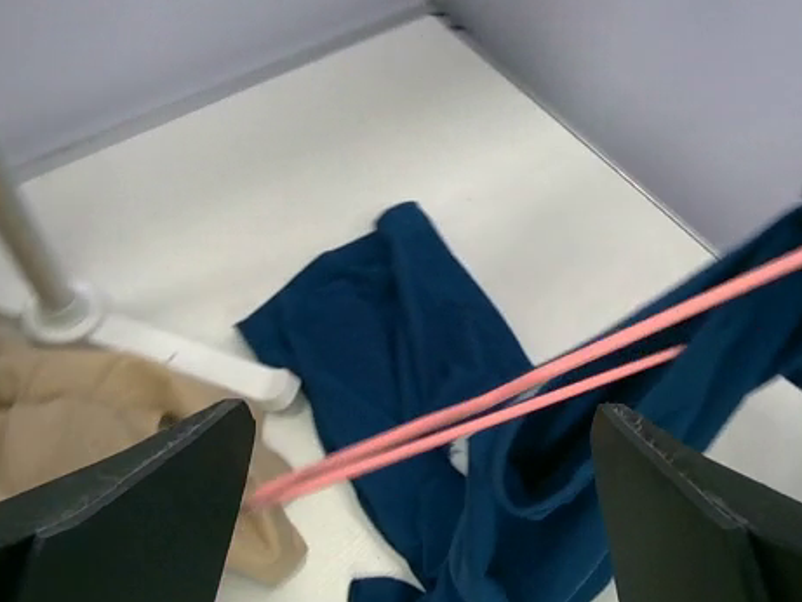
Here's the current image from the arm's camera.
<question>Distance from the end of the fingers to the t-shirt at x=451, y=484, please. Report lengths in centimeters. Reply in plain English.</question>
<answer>About 38.1 centimetres straight-line.</answer>
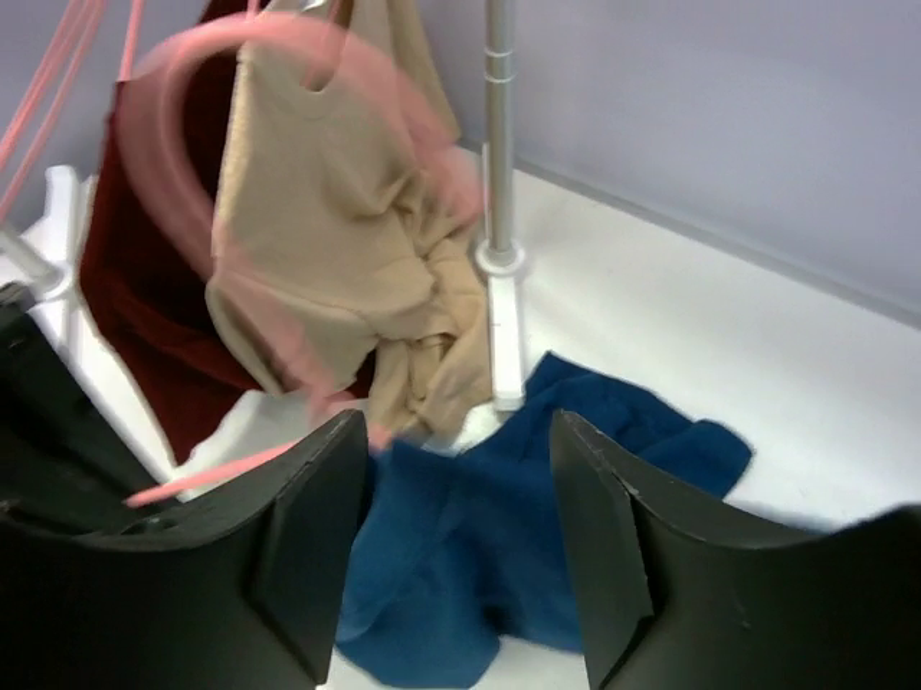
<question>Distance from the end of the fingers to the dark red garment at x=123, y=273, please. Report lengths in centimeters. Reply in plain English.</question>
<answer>About 31.3 centimetres straight-line.</answer>
